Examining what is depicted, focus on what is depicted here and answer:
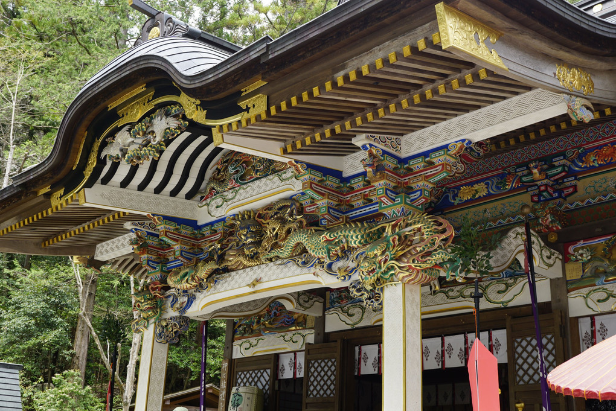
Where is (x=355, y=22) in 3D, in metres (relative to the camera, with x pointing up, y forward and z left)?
(1.11, 3.67, -0.29)

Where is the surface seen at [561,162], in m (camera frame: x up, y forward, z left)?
(0.37, 5.18, -2.16)

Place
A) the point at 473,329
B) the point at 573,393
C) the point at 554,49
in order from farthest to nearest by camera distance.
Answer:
the point at 473,329
the point at 554,49
the point at 573,393

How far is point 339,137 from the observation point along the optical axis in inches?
197

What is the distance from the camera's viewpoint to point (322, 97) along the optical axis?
420 cm

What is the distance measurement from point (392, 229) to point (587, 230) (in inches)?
65.9

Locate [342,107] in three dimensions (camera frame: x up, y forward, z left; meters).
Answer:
(0.72, 4.45, -0.25)

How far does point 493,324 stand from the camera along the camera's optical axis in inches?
231

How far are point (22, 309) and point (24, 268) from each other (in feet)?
9.21

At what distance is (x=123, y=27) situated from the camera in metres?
18.7

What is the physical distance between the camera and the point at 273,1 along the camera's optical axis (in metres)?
17.3

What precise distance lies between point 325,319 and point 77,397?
28.7 ft

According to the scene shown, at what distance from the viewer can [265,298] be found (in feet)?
25.7

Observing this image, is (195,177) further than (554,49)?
Yes

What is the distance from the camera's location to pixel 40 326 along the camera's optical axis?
15.5 metres

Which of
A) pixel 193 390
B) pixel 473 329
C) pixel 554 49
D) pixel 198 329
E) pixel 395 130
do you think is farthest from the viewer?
pixel 198 329

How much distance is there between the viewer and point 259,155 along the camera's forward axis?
499cm

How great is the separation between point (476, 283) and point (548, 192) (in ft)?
5.18

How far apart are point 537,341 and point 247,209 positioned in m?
3.16

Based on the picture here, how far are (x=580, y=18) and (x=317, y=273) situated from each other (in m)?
2.99

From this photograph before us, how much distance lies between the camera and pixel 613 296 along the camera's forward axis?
193 inches

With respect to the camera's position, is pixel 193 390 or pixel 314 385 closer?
pixel 314 385

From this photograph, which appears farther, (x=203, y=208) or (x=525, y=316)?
(x=203, y=208)
